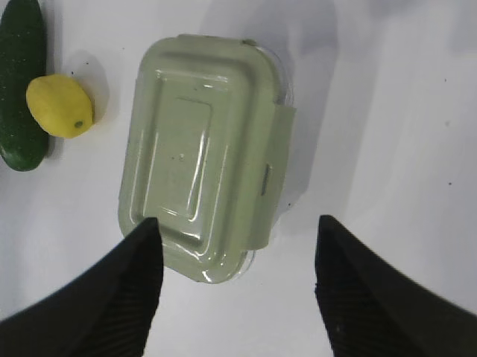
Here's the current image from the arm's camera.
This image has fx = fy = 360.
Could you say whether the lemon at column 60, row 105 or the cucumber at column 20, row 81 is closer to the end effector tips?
The lemon.
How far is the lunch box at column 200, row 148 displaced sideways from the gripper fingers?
Left by 1.9 centimeters.
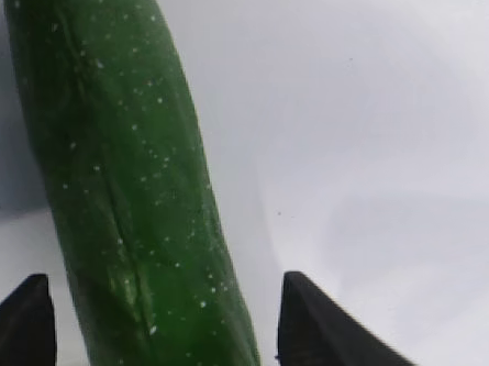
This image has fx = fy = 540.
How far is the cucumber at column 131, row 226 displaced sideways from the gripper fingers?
Left by 0.7 centimeters.
